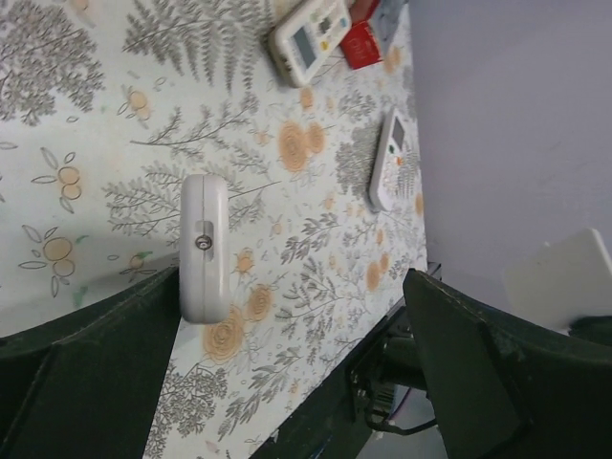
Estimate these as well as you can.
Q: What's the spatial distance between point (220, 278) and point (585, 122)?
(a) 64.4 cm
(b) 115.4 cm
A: (a)
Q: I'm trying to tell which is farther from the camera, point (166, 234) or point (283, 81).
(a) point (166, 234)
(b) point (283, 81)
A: (b)
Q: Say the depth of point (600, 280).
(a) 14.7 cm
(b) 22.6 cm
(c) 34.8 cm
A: (a)
